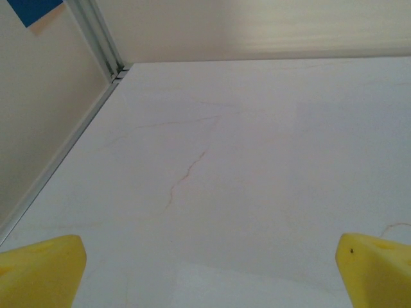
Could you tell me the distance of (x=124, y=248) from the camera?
26.7 centimetres

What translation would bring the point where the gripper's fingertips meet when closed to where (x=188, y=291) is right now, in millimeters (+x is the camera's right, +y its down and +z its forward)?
(-17, 91, 136)

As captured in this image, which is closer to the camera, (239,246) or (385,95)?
(239,246)

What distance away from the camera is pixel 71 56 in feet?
1.502

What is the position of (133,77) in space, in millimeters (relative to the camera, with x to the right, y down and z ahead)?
(-141, -150, 493)

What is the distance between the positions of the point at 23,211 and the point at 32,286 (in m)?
0.317

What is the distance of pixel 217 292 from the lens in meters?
0.225

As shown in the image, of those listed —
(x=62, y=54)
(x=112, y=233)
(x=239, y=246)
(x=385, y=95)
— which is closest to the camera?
(x=239, y=246)

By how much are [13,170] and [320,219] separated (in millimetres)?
415

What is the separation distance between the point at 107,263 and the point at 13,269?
0.700ft

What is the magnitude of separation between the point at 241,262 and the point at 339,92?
0.283 m

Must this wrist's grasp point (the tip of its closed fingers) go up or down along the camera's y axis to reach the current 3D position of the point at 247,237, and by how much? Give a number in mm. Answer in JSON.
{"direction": "down", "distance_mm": 49}

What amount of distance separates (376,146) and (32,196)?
45.0 centimetres

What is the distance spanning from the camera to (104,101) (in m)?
0.462

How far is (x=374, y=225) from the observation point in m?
0.239

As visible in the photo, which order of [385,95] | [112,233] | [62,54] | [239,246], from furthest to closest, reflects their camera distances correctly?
[62,54] → [385,95] → [112,233] → [239,246]

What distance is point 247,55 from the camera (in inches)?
18.78

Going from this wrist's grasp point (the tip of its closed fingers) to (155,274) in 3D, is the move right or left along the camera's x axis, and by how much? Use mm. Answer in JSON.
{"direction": "left", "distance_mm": 51}

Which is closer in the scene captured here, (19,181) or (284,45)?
(19,181)

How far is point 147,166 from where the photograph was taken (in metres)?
0.336

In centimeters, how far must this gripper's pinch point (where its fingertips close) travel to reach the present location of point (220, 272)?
16.2

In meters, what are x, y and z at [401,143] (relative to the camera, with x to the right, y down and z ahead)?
(0.229, -0.012, 0.293)

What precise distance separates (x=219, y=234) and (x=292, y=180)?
10.2cm

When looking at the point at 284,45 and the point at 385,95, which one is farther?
the point at 284,45

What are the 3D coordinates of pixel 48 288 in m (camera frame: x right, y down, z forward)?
(-0.047, 0.040, 0.074)

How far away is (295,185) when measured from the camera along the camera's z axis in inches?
11.06

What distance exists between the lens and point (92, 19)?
471 millimetres
